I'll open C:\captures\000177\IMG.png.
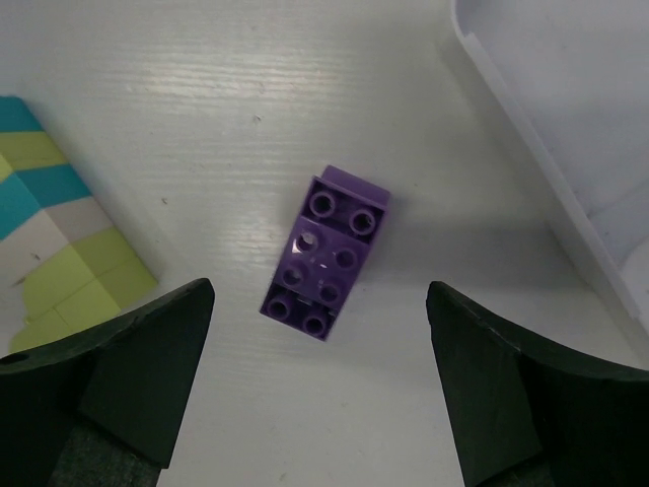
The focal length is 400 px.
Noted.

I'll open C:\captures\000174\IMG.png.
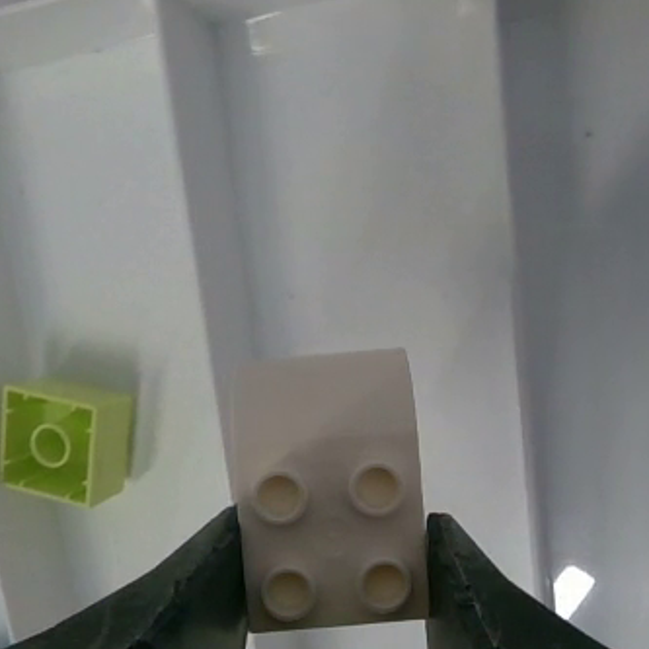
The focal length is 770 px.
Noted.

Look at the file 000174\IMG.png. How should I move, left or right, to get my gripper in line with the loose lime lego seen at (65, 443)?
left
